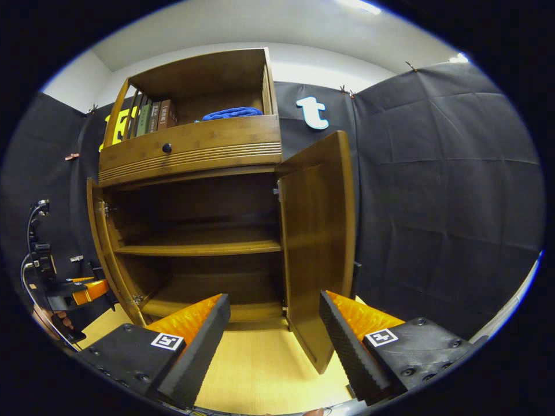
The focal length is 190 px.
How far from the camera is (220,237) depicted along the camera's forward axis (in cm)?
20.8

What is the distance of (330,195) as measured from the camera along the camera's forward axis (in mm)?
72

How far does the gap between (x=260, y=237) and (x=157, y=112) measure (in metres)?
0.251

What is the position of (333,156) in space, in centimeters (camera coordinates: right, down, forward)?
(2.1, -2.2, 6.5)

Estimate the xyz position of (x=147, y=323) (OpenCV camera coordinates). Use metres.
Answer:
(-0.164, 0.166, 0.147)

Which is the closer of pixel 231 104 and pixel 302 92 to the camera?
pixel 231 104

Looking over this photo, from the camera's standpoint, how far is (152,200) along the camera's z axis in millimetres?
248

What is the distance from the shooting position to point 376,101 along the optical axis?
0.308 meters

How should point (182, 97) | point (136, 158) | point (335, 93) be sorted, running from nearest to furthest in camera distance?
point (136, 158)
point (182, 97)
point (335, 93)

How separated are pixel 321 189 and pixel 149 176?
0.460 ft

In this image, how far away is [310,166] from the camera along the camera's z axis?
8.6cm

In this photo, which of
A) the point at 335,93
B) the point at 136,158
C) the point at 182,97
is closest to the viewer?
the point at 136,158

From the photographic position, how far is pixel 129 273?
0.501 ft

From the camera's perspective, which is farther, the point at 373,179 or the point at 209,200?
the point at 373,179

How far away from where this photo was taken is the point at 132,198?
7.46 inches

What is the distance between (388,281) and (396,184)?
0.742 feet

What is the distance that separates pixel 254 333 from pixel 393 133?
44.6 cm

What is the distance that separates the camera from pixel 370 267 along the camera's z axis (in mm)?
364

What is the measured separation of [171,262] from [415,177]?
466 millimetres

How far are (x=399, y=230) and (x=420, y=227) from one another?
0.157ft

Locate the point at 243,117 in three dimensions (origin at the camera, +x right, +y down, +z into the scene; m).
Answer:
(-0.028, -0.088, 0.139)

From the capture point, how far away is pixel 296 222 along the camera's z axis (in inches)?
4.55
